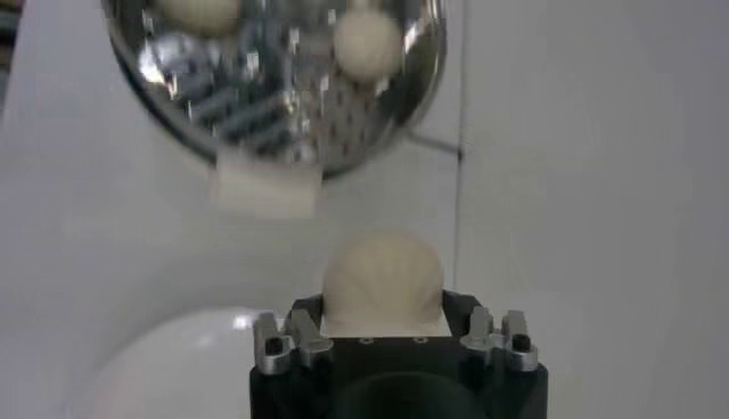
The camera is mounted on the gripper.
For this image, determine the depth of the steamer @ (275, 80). 369mm
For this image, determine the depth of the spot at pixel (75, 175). 417mm
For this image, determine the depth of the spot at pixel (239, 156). 297mm
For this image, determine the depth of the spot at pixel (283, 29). 375mm
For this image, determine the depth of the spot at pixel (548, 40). 666mm
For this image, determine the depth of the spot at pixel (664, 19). 706mm
